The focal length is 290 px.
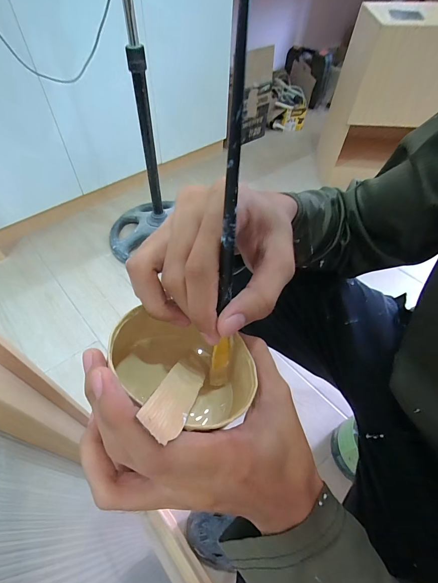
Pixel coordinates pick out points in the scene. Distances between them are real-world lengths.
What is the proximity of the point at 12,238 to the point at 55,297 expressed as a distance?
1.166 ft

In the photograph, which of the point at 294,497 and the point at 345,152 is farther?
the point at 345,152

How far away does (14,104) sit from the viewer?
0.88 m

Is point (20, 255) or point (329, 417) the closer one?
point (329, 417)

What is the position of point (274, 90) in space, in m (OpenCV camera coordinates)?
(0.281, -1.041, 1.693)

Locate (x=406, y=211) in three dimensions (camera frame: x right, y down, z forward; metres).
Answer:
(0.180, -0.074, 0.307)

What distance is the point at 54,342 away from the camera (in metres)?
0.81

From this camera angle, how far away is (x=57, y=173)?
112.4cm

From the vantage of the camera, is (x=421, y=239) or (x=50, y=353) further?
(x=50, y=353)

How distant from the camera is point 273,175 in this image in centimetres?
146.2

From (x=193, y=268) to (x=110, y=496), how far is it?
119mm

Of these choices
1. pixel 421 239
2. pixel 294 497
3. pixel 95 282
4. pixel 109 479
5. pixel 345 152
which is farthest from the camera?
pixel 345 152

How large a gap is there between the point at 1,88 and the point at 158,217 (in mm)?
547

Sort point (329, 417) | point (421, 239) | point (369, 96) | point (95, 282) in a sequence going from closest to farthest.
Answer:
point (421, 239)
point (329, 417)
point (95, 282)
point (369, 96)

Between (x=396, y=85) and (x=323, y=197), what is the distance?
0.99 m

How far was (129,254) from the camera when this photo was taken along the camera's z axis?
1.06 metres

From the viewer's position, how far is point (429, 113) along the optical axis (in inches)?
45.56

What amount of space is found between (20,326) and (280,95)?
1687 mm

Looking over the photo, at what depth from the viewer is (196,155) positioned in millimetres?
1430

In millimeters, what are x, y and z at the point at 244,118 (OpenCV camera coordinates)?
(111, -812, 1510)

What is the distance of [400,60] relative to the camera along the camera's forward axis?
100.1 centimetres

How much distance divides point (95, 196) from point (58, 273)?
0.40m

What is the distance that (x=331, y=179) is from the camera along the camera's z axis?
138.0 centimetres
